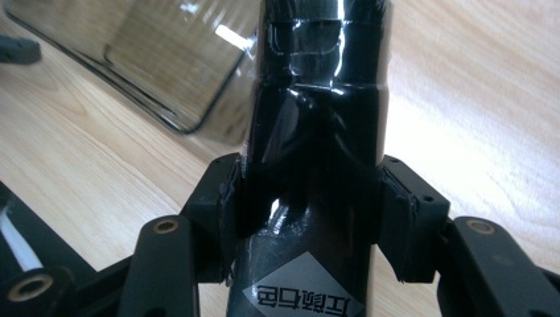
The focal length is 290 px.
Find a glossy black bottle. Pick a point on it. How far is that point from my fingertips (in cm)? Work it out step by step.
Where the fingertips would meet: pixel (302, 175), depth ~ 11.2 cm
Glossy black bottle: pixel (308, 217), depth ~ 7.8 cm
Ahead = object depth - fingertip depth = 7.8 - 11.2 = -3.4 cm
Right of the fingertips ~ -0.1 cm
Down from the fingertips ~ 0.9 cm
Straight-line distance = sqrt(ahead**2 + right**2 + down**2) = sqrt((-3.4)**2 + (-0.1)**2 + 0.9**2) = 3.5 cm
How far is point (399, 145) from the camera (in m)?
0.198
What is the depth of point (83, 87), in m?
0.249
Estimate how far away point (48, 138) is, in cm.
25.3
